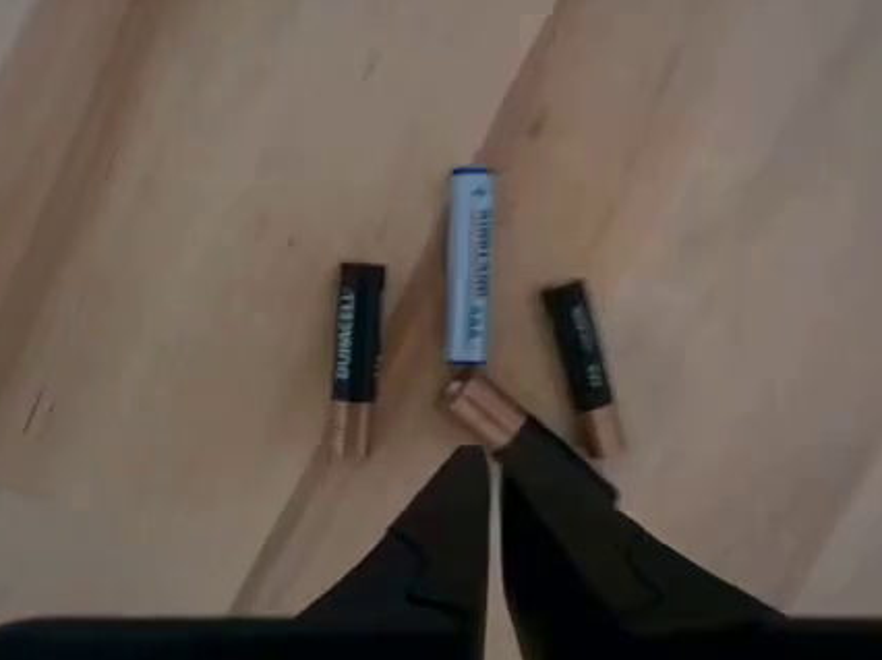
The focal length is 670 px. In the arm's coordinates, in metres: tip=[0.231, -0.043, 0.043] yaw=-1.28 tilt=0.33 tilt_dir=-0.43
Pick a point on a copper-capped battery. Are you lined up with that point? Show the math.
Copper-capped battery: at (481, 412)
Going straight down, the gripper lands at: (422, 421)
Offset right in the picture ≈ 0.012 m
Offset up in the picture ≈ 0.004 m
Picture right, in the arm's axes = (cos(yaw), sin(yaw)) = (cos(-1.28), sin(-1.28)) = (0.287, -0.958)
Picture up, in the arm's axes = (-sin(yaw), cos(yaw)) = (0.958, 0.287)
Move = offset right * picture right + offset up * picture up = 0.012 * (0.287, -0.958) + 0.004 * (0.958, 0.287) = (0.007, -0.010) m
New position = tip + move = (0.231, -0.043) + (0.007, -0.010) = (0.238, -0.053) m
Length of the move = sqrt(0.007^2 + (-0.010)^2) = 0.012 m
Lined up (within 0.02 m)? 0.012 < 0.02, so yes
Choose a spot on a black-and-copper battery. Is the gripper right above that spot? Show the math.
Black-and-copper battery: at (359, 363)
Going straight down, the gripper lands at: (422, 421)
Offset right in the picture ≈ -0.015 m
Offset up in the picture ≈ 0.015 m
Picture right, in the arm's axes = (cos(yaw), sin(yaw)) = (cos(-1.28), sin(-1.28)) = (0.287, -0.958)
Picture up, in the arm's axes = (-sin(yaw), cos(yaw)) = (0.958, 0.287)
Move = offset right * picture right + offset up * picture up = -0.015 * (0.287, -0.958) + 0.015 * (0.958, 0.287) = (0.010, 0.019) m
New position = tip + move = (0.231, -0.043) + (0.010, 0.019) = (0.241, -0.024) m
Length of the move = sqrt(0.010^2 + 0.019^2) = 0.021 m
Lined up (within 0.02 m)? 0.021 >= 0.02, so no
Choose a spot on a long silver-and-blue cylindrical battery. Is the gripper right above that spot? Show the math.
Long silver-and-blue cylindrical battery: at (468, 265)
Going straight down, the gripper lands at: (422, 421)
Offset right in the picture ≈ 0.009 m
Offset up in the picture ≈ 0.036 m
Picture right, in the arm's axes = (cos(yaw), sin(yaw)) = (cos(-1.28), sin(-1.28)) = (0.287, -0.958)
Picture up, in the arm's axes = (-sin(yaw), cos(yaw)) = (0.958, 0.287)
Move = offset right * picture right + offset up * picture up = 0.009 * (0.287, -0.958) + 0.036 * (0.958, 0.287) = (0.037, 0.002) m
New position = tip + move = (0.231, -0.043) + (0.037, 0.002) = (0.268, -0.041) m
Length of the move = sqrt(0.037^2 + 0.002^2) = 0.037 m
Lined up (within 0.02 m)? 0.037 >= 0.02, so no
